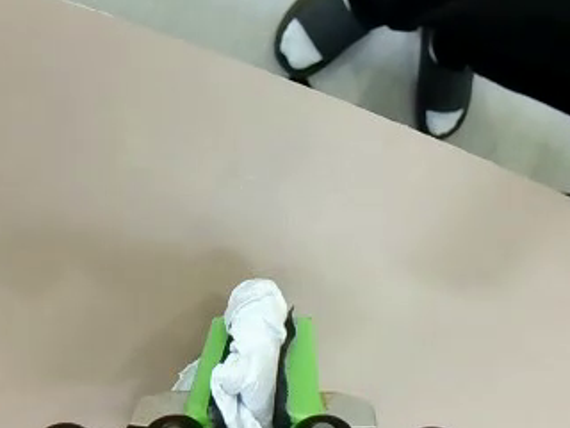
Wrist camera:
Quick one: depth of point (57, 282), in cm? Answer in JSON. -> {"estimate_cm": 14.8}
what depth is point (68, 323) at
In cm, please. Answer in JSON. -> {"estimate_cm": 15.2}
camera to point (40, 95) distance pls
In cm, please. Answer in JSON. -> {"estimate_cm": 13.4}
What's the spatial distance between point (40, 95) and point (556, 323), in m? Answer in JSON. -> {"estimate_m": 0.180}
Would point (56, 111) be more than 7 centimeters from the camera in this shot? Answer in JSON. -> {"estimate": true}
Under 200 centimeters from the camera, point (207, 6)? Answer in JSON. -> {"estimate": true}
